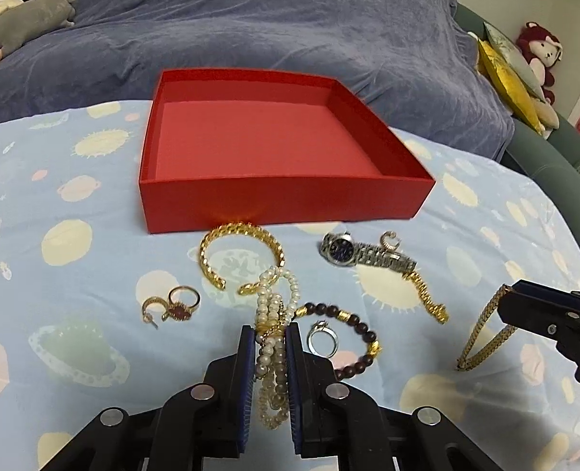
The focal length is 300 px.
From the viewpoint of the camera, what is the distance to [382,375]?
6.63 inches

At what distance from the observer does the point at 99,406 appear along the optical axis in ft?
0.379

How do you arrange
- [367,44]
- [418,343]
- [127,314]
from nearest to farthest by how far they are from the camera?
[127,314] → [418,343] → [367,44]

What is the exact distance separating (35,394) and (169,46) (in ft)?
2.618

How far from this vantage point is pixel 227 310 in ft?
0.577

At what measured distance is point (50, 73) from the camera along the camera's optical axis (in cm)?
52.9

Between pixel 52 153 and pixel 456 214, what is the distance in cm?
46.3

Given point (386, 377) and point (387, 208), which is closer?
point (386, 377)

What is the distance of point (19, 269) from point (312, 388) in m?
0.218

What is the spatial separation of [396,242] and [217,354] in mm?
179

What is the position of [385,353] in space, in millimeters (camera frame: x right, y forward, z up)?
(65, 179, -77)

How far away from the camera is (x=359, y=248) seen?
22.2 cm

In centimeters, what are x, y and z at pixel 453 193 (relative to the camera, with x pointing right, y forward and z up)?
(21.7, 35.0, 6.0)

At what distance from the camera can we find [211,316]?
0.171 m

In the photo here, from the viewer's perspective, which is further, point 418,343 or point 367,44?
point 367,44

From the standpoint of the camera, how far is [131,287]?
0.169 meters

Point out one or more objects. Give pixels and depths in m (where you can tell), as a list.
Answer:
- silver ring (322, 341)
- pearl bracelet (274, 309)
- gold chain (427, 297)
- blue-covered sofa (247, 26): 0.747 m
- earring (171, 309): 0.165 m
- empty red box (271, 199): 0.210 m

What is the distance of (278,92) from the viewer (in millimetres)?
382
